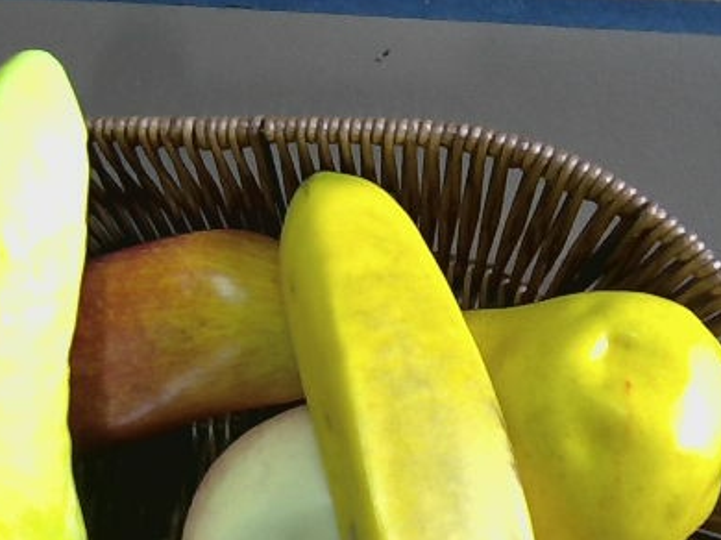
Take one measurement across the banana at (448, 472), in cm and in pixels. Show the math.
True span ≈ 4.0 cm
Opposite edges: (332, 491), (513, 463)
Apparent span = √((513 − 332)² + (491 − 463)²) = 183 px
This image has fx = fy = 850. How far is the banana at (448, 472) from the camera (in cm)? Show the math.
Distance from the camera = focal length × true span / apparent span = 850 × 4.0 / 183 = 18.6 cm
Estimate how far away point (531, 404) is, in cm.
19.6
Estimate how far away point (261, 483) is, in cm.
21.2
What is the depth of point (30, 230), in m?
0.204
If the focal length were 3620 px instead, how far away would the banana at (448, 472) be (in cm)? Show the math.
Distance from the camera = focal length × true span / apparent span = 3620 × 4.0 / 183 = 79.1 cm
